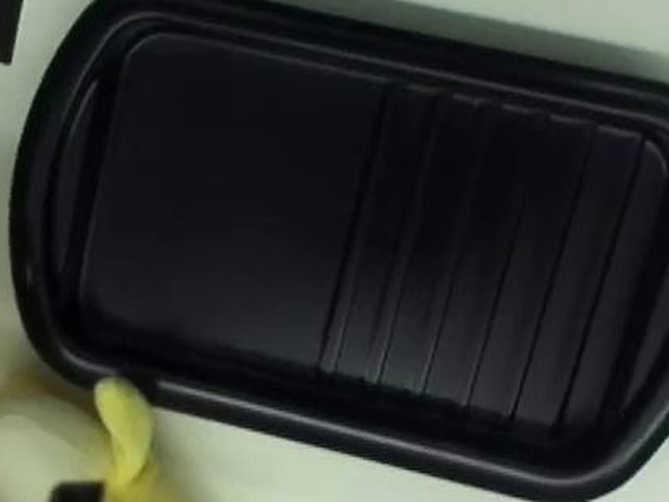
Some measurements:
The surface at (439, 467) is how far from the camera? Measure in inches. The surface at (439, 467) sits about 17.2 inches away.
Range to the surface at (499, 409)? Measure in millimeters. 454 millimeters or so.
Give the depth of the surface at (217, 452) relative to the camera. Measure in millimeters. Roughly 467 millimeters from the viewpoint.
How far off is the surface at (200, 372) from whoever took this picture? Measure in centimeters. The camera is 45.1 centimeters from the surface at (200, 372).
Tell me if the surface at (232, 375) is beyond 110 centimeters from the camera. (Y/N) N
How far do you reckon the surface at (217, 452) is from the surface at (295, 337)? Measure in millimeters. Best guess: 58 millimeters.
